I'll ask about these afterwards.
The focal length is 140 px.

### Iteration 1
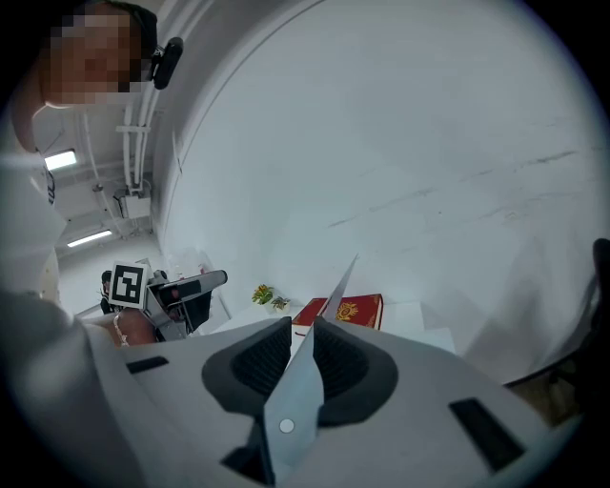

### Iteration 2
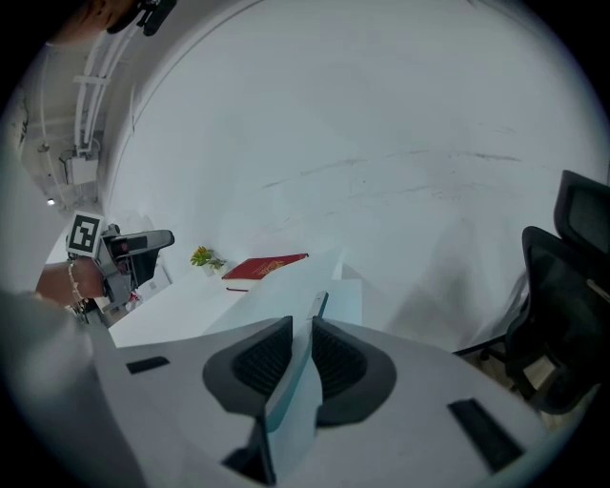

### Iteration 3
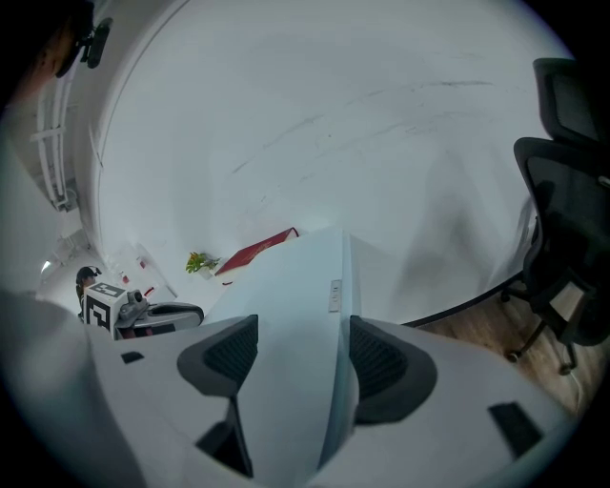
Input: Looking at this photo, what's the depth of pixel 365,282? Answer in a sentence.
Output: From where the picture was taken, pixel 365,282 is about 21.5 inches away.
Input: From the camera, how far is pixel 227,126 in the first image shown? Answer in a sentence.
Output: From the look of it, pixel 227,126 in the first image shown is 23.6 inches from the camera.
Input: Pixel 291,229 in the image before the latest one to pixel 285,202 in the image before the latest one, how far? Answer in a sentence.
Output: As the crow flies, pixel 291,229 in the image before the latest one to pixel 285,202 in the image before the latest one is 3.9 inches.
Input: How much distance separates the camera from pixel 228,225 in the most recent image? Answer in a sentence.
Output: Pixel 228,225 in the most recent image appears at a camera distance of 21.0 inches.
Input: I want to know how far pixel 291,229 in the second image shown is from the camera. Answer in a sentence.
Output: Looking through the camera, pixel 291,229 in the second image shown is about 19.9 inches away.
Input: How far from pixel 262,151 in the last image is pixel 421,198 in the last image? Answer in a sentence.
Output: A string stretched from pixel 421,198 in the last image to pixel 262,151 in the last image would measure 20.2 inches.
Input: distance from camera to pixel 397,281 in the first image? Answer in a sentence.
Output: The z-distance from the camera to pixel 397,281 in the first image is 15.6 inches.
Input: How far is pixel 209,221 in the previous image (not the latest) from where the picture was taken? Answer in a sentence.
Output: The camera sees pixel 209,221 in the previous image (not the latest) at a depth of 23.7 inches.
